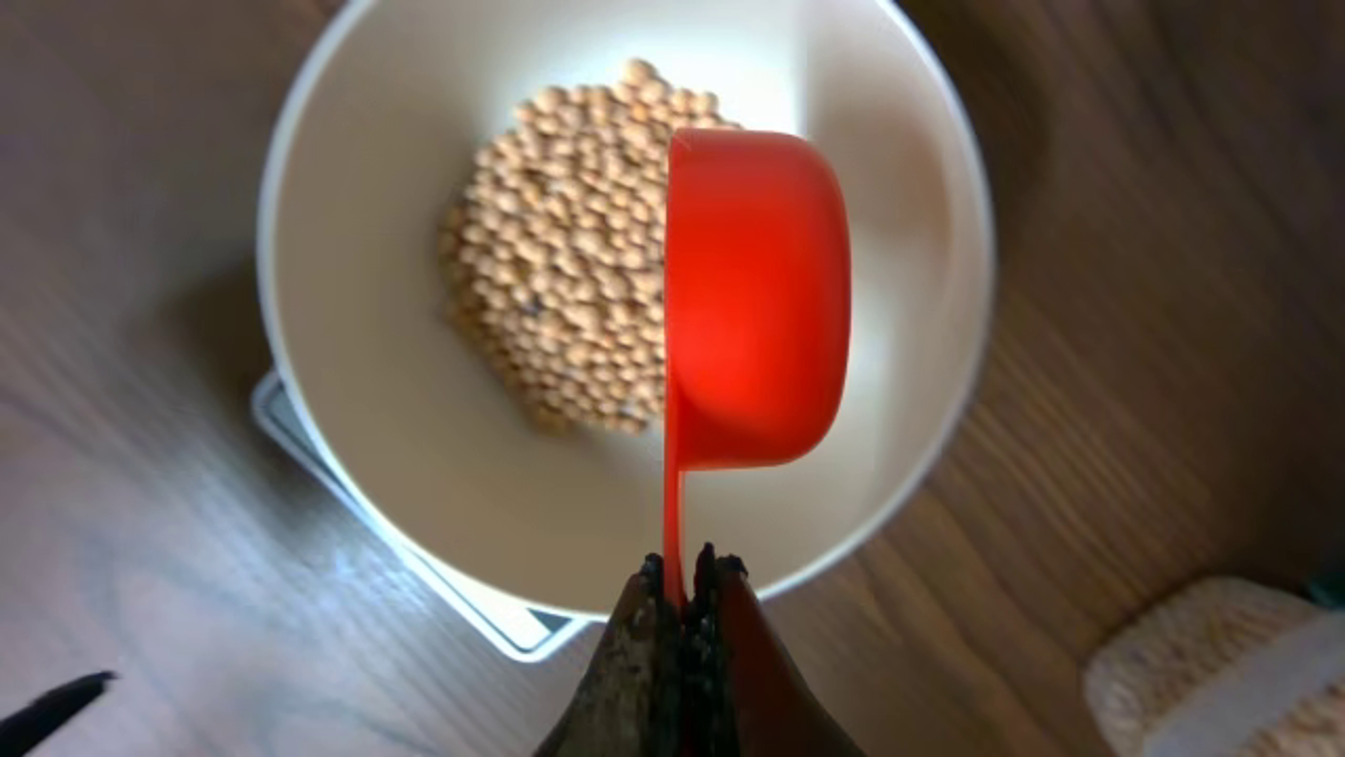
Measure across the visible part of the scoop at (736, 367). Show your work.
True size ~ 2.6 cm
Opposite edges: (667, 367), (845, 367)
Size in pixels = 845 - 667 = 178 px
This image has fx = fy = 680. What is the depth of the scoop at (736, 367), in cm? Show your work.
Distance from the camera = focal length * true size / size in pixels = 680 * 2.6 / 178 = 9.9 cm
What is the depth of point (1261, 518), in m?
0.27
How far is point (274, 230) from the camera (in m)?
0.15
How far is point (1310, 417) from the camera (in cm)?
25.8
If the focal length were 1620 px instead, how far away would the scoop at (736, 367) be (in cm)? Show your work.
Distance from the camera = focal length * true size / size in pixels = 1620 * 2.6 / 178 = 23.7 cm
